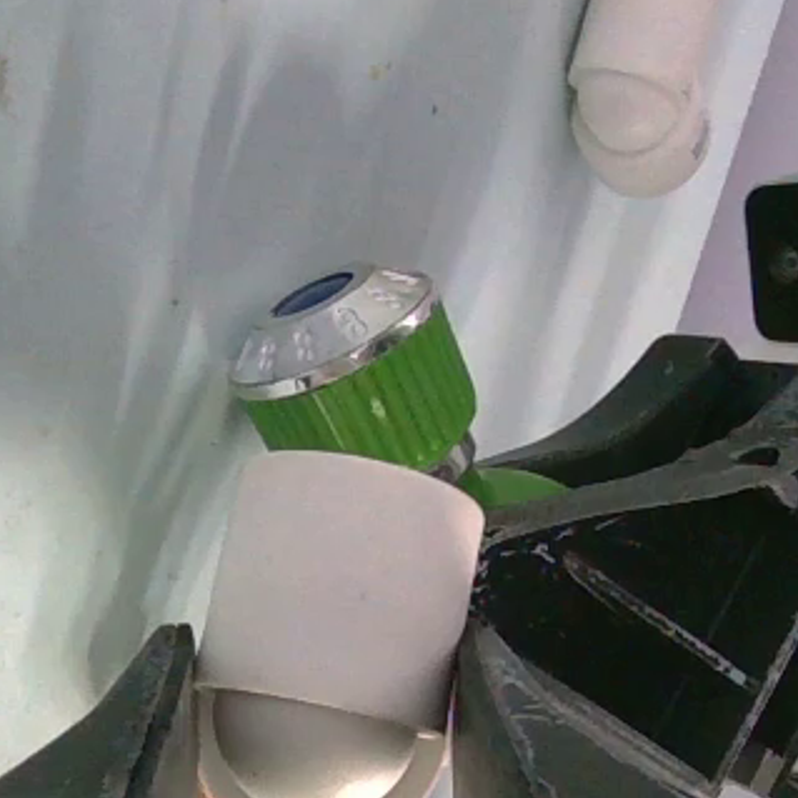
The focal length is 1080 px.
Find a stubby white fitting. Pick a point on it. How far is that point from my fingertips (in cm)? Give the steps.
Where the fingertips would meet: at (337, 651), depth ≈ 14.9 cm
Stubby white fitting: at (641, 71), depth ≈ 28.6 cm
Ahead = object depth − fingertip depth = 28.6 − 14.9 = 13.7 cm
Right of the fingertips ≈ 7.9 cm
Down from the fingertips ≈ -13.8 cm
Total distance = √(ahead² + right² + down²) = √(13.7² + 7.9² + (-13.8)²) = 21.0 cm
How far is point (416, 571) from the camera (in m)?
0.130
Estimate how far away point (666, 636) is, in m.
0.207
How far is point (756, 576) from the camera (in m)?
0.215
